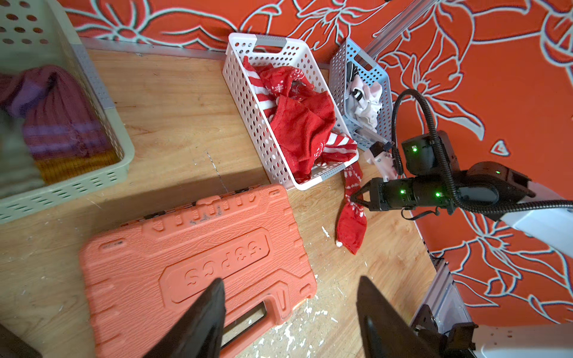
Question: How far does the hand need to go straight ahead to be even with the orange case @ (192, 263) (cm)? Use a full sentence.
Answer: Along where the gripper points, the separation between its tips and the orange case @ (192, 263) is 11.2 cm.

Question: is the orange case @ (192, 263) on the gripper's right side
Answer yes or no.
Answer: no

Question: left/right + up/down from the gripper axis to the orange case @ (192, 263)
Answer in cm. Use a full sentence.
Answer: It's 12.1 cm left and 11.8 cm down in the gripper's frame.

